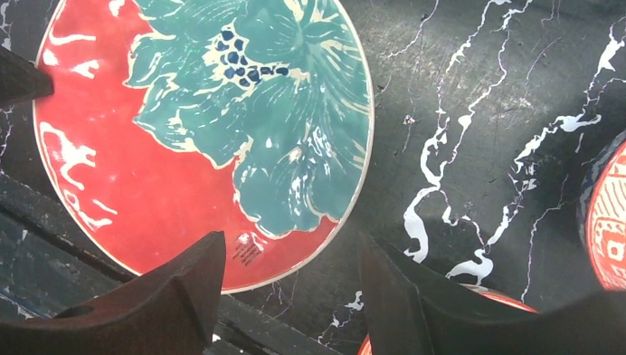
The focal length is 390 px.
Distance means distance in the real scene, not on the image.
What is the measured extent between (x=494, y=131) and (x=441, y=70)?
4.8 cm

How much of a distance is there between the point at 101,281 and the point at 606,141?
1.155 feet

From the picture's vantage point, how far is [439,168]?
24.2 centimetres

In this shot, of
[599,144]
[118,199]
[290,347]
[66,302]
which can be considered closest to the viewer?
[599,144]

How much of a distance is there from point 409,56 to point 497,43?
4.8cm

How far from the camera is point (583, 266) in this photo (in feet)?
0.785

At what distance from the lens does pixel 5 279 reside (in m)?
0.308

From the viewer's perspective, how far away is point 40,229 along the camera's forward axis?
0.974 ft

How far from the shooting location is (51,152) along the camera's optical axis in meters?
0.249

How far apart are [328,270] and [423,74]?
0.137 metres

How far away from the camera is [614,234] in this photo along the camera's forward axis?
22.0 cm

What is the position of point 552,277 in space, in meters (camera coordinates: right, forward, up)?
(0.146, 0.243, -0.061)

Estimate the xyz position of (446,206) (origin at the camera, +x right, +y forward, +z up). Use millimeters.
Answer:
(82, 245, -18)

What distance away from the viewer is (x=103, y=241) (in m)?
0.252

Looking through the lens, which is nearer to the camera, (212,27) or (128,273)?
(212,27)

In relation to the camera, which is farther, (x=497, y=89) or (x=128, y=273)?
(x=128, y=273)

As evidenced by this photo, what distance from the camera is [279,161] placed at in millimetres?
243

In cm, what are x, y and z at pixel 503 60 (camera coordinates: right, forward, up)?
(10.7, 22.6, 6.6)

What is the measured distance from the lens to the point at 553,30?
0.220 metres

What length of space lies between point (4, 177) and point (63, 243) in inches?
2.65

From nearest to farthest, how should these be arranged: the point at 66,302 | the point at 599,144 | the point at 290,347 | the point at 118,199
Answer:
the point at 599,144 < the point at 118,199 < the point at 290,347 < the point at 66,302

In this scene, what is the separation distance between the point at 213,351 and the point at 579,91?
0.296m

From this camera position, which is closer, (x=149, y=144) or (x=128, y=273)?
(x=149, y=144)
